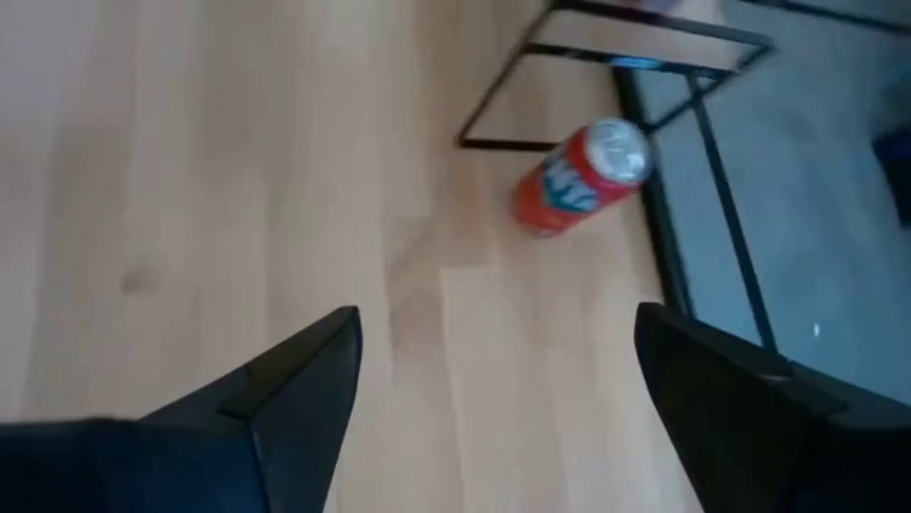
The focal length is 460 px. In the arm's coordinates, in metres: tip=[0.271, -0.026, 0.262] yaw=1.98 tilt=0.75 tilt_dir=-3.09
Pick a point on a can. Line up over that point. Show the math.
Can: pixel (592, 171)
Going straight down, the gripper lands at: (358, 390)
Gap right in the picture ≈ 0.146 m
Gap up in the picture ≈ 0.154 m
Picture right, in the arm's axes = (cos(yaw), sin(yaw)) = (cos(1.98), sin(1.98)) = (-0.398, 0.917)
Picture up, in the arm's axes = (-sin(yaw), cos(yaw)) = (-0.917, -0.398)
Move = gap right * picture right + gap up * picture up = 0.146 * (-0.398, 0.917) + 0.154 * (-0.917, -0.398) = (-0.199, 0.073) m
New position = tip + move = (0.271, -0.026) + (-0.199, 0.073) = (0.072, 0.047) m
Distance to move = sqrt((-0.199)^2 + 0.073^2) = 0.212 m
Lined up before the move (within 0.02 m)? 0.212 >= 0.02, so no
